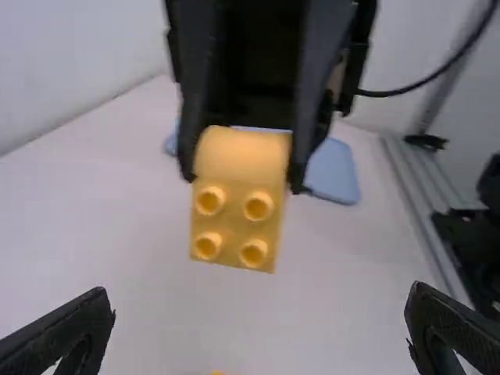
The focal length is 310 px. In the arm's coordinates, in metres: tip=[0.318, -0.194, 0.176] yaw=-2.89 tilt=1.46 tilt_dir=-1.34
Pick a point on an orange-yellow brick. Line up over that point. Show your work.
Orange-yellow brick: pixel (238, 231)
Where the gripper would land: below the picture
Error right in the picture ~ -0.008 m
Error up in the picture ~ 0.017 m
Picture right, in the arm's axes = (cos(yaw), sin(yaw)) = (cos(-2.89), sin(-2.89)) = (-0.969, -0.249)
Picture up, in the arm's axes = (-sin(yaw), cos(yaw)) = (0.249, -0.969)
Move = error right * picture right + error up * picture up = -0.008 * (-0.969, -0.249) + 0.017 * (0.249, -0.969) = (0.012, -0.014) m
Goal = tip + move = (0.318, -0.194) + (0.012, -0.014) = (0.330, -0.208) m
Length of the move = sqrt(0.012**2 + (-0.014)**2) = 0.018 m
Lined up before the move (within 0.02 m)? 0.018 < 0.02, so yes
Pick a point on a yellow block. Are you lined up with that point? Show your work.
Yellow block: pixel (238, 164)
Where the gripper would land: below the picture
Error right in the picture ~ -0.012 m
Error up in the picture ~ 0.027 m
Picture right, in the arm's axes = (cos(yaw), sin(yaw)) = (cos(-2.89), sin(-2.89)) = (-0.969, -0.249)
Picture up, in the arm's axes = (-sin(yaw), cos(yaw)) = (0.249, -0.969)
Move = error right * picture right + error up * picture up = -0.012 * (-0.969, -0.249) + 0.027 * (0.249, -0.969) = (0.018, -0.023) m
Goal = tip + move = (0.318, -0.194) + (0.018, -0.023) = (0.336, -0.217) m
Length of the move = sqrt(0.018**2 + (-0.023)**2) = 0.029 m
Lined up (within 0.02 m)? 0.029 >= 0.02, so no
